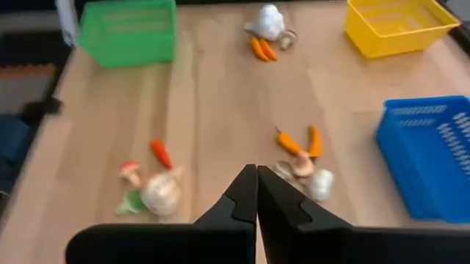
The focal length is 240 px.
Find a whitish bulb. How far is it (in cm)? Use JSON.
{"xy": [160, 193], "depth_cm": 25.3}
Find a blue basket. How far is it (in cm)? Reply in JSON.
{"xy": [423, 131], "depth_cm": 34.0}
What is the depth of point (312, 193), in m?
0.281
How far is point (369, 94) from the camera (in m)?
0.382
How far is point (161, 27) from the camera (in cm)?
46.0
